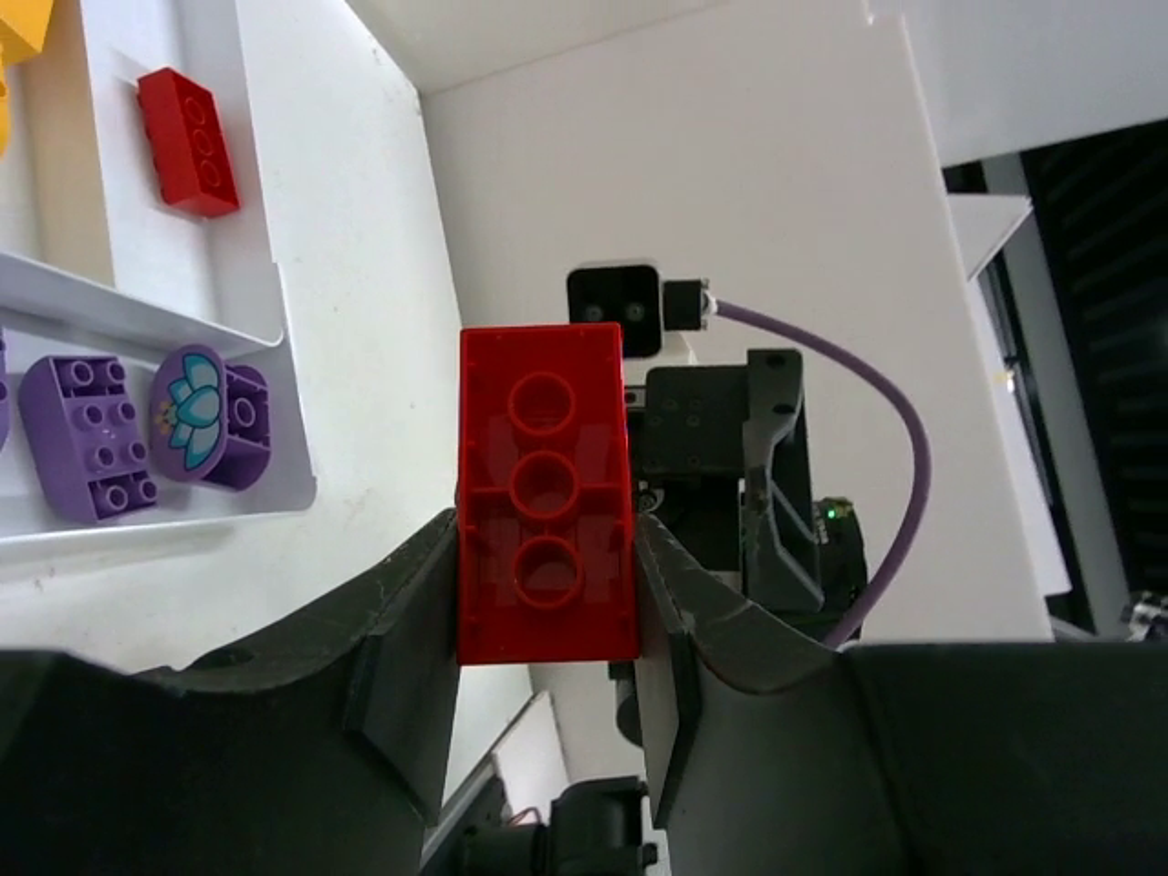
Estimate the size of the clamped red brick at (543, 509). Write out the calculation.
Physical size ≈ 6.5 cm
Endpoints: (538, 327), (548, 661)
Size in pixels = √((548 - 538)² + (661 - 327)²) = 334 px
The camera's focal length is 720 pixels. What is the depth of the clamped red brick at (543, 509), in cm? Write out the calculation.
Depth = focal length · physical size / size in pixels = 720 · 6.5 / 334 = 14.0 cm
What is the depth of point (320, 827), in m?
0.066
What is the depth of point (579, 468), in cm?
13.8
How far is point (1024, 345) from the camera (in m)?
3.419
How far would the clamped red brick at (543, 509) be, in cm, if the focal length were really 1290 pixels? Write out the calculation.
Depth = focal length · physical size / size in pixels = 1290 · 6.5 / 334 = 25.1 cm
